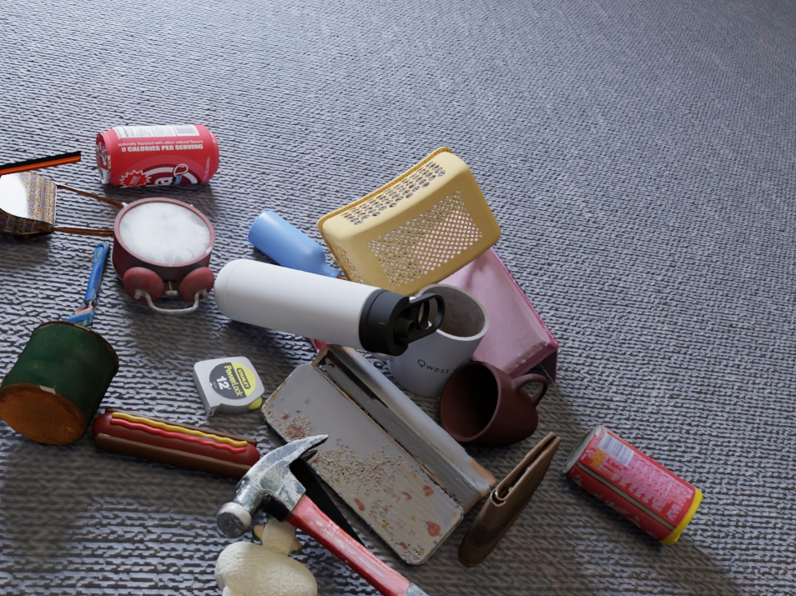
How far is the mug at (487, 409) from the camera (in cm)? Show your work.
Edge pixels: (439, 397), (543, 396)
Physical size across the view ≈ 10.9 cm
Size in pixels = √((543 − 439)² + (397 − 396)²) = 104 px
Focal length ≈ 770 px
Distance = focal length × physical size ÷ size in pixels = 770 × 10.9 ÷ 104 = 80.7 cm
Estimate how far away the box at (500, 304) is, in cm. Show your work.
Edge pixels: (471, 260), (552, 381)
Physical size across the view ≈ 18.1 cm
Size in pixels = √((552 − 471)² + (381 − 260)²) = 146 px
Distance = focal length × physical size ÷ size in pixels = 770 × 18.1 ÷ 146 = 95.5 cm
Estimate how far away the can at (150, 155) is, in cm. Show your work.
Edge pixels: (96, 158), (220, 156)
Physical size across the view ≈ 15.6 cm
Size in pixels = √((220 − 96)² + (158 − 156)²) = 124 px
Distance = focal length × physical size ÷ size in pixels = 770 × 15.6 ÷ 124 = 96.9 cm
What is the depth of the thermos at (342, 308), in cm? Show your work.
Edge pixels: (213, 286), (438, 327)
Physical size across the view ≈ 24.0 cm
Size in pixels = √((438 − 213)² + (327 − 286)²) = 229 px
Distance = focal length × physical size ÷ size in pixels = 770 × 24.0 ÷ 229 = 80.7 cm
